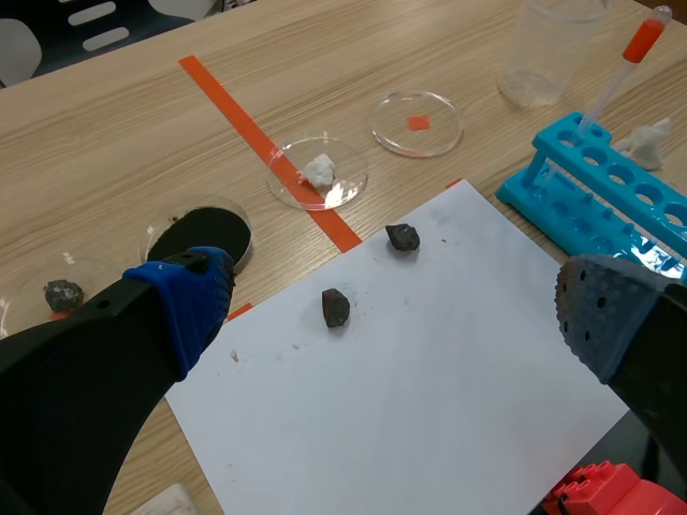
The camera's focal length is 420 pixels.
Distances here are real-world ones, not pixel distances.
(1) How far off is the spot at <551, 40> from the spot at <386, 114>? Say it as you would aloud.
Solution: Sixteen centimetres.
(2) Where in the image can you see a white mineral? Write "NOT_FOUND" for anything that's not in the picture.
Solution: <319, 171>
(3) Using depth, how far is the pipette @ <623, 70> from the spot at <296, 483>? Say it as you would aloud. Write "NOT_FOUND" for anything that's not in the picture.
Solution: Thirty-three centimetres.
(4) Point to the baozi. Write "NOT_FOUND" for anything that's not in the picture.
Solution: NOT_FOUND
